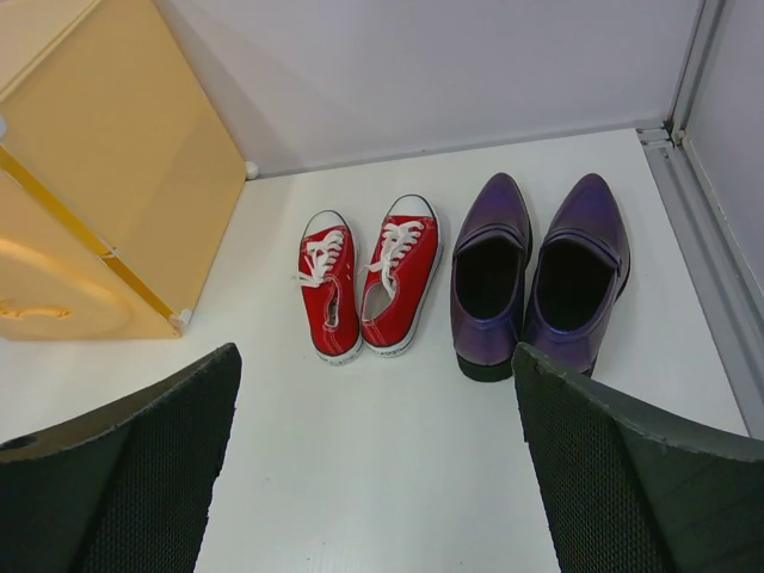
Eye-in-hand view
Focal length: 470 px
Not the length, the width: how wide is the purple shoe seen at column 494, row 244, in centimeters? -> Width-wise, the purple shoe seen at column 494, row 244 comes in at 8.0 centimeters.
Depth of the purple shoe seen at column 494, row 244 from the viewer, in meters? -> The camera sees the purple shoe seen at column 494, row 244 at a depth of 0.525 meters.
